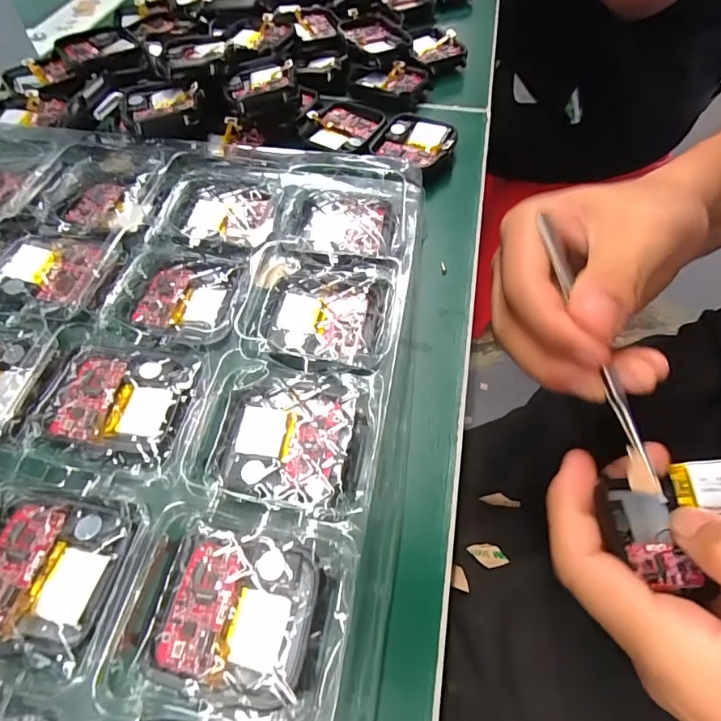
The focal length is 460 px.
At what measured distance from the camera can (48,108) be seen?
0.836 feet

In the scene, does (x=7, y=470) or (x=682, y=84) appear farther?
(x=682, y=84)

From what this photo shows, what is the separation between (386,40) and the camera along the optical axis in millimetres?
280

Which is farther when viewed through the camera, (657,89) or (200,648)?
(657,89)

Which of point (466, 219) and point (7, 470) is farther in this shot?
point (466, 219)

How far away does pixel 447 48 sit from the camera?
11.42 inches

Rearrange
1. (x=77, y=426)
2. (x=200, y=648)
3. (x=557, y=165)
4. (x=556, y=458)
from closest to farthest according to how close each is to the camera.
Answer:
(x=200, y=648) < (x=77, y=426) < (x=556, y=458) < (x=557, y=165)

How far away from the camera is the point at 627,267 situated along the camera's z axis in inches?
7.06

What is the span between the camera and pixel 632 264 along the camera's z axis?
17.9 cm

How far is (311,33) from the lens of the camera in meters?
0.295

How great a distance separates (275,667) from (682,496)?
160mm

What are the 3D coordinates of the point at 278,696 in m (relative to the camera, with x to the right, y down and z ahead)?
(-0.020, 0.080, 0.111)

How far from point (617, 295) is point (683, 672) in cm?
12.0

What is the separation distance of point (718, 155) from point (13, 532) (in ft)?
1.119

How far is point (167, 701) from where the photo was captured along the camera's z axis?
0.355 feet

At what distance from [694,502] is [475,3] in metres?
0.367

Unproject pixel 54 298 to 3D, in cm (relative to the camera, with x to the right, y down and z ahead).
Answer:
(-12.2, -2.5, 17.9)

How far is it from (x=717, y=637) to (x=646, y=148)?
72.7cm

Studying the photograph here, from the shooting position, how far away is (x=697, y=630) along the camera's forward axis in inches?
5.40

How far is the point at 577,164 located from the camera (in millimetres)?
689

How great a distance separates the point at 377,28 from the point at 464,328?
22.4 cm

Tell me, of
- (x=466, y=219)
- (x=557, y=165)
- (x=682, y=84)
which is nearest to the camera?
(x=466, y=219)

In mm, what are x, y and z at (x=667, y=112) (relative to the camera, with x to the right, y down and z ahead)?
(411, -333, 615)
